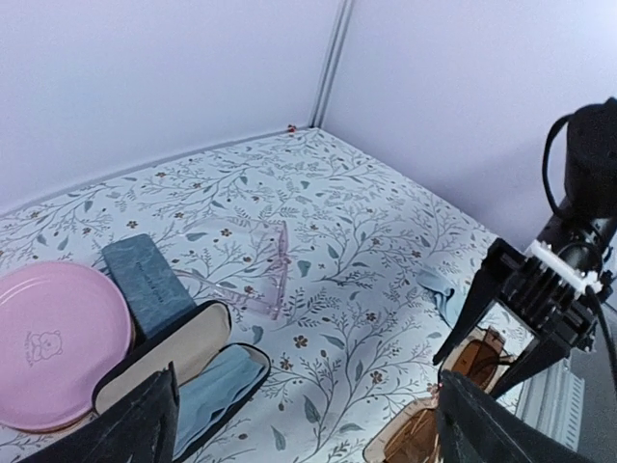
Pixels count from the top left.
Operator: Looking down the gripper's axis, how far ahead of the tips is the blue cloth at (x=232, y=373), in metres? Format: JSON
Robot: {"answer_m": 0.135}
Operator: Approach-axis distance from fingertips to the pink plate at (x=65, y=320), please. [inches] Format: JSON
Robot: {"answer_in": 5.5}
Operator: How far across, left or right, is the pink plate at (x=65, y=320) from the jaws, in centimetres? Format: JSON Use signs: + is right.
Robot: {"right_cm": -25.4}
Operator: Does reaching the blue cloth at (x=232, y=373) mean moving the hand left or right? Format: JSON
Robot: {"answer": "left"}
